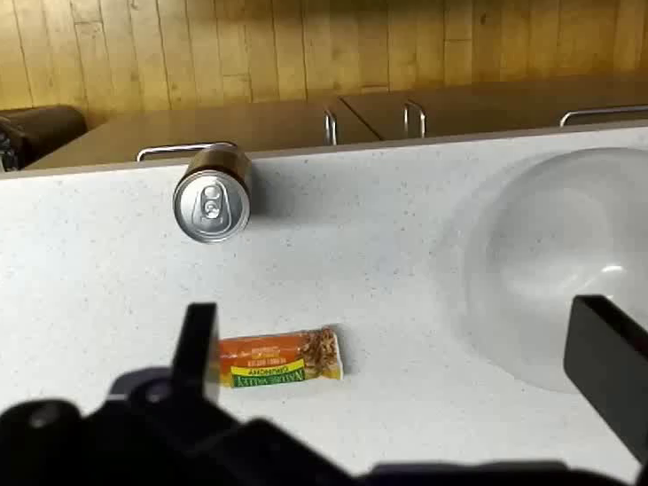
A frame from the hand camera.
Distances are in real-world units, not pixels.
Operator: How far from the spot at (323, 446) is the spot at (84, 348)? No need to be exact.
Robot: 10 inches
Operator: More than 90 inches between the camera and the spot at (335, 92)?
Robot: No
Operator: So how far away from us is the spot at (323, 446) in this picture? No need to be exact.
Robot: 25 inches
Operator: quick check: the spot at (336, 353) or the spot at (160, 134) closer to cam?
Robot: The spot at (336, 353)
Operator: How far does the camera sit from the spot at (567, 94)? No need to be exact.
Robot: 44 inches
